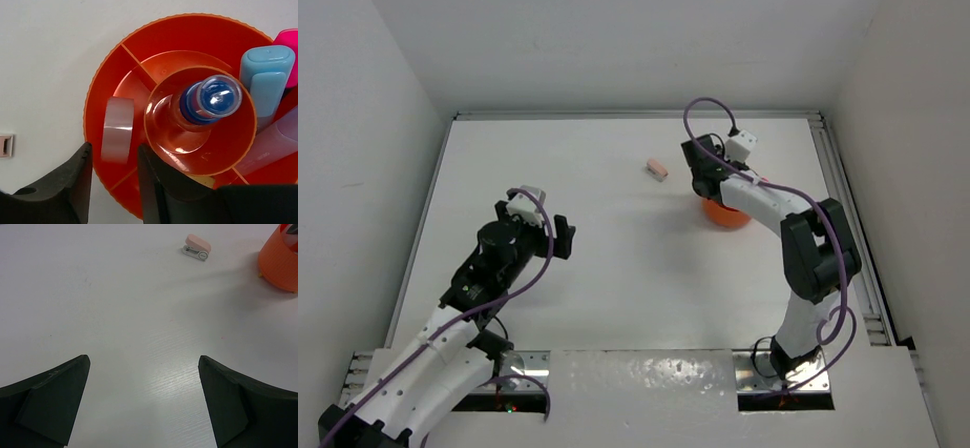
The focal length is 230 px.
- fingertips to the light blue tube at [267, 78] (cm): 9
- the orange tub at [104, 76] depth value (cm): 17
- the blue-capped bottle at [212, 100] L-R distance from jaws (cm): 4 right
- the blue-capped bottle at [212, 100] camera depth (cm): 9
